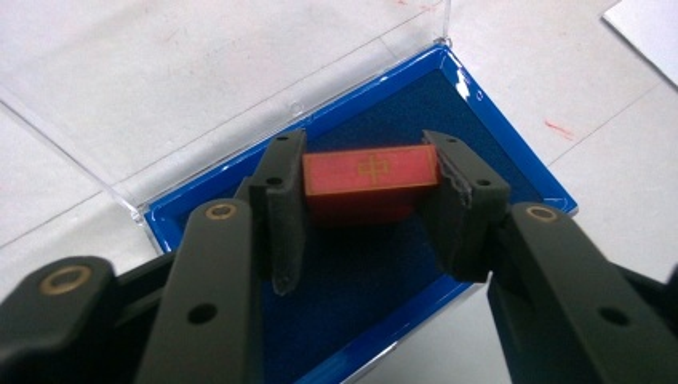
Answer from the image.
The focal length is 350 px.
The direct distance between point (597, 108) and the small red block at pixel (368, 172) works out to 13 cm.
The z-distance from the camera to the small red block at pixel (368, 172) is 9 cm.
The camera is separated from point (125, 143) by 14 cm.
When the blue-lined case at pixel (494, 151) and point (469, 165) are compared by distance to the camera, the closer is point (469, 165).
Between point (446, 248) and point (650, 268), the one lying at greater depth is point (650, 268).
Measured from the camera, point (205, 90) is 15 cm away.
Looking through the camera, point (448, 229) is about 8 cm away.
